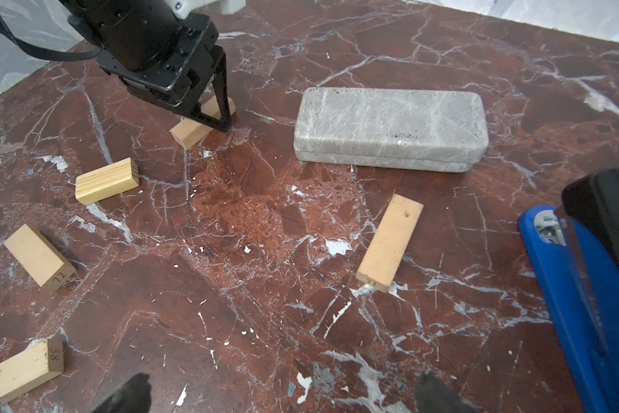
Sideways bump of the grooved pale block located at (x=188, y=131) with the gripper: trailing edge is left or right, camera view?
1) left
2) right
2
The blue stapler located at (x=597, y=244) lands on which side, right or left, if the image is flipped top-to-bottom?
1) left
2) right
2
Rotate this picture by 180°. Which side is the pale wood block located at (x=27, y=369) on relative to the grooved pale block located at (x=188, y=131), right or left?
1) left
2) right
2
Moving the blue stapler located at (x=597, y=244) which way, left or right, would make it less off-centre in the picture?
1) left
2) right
1
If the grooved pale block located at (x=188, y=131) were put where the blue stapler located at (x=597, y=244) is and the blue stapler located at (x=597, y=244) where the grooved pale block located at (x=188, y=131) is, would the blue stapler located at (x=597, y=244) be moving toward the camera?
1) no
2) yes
1
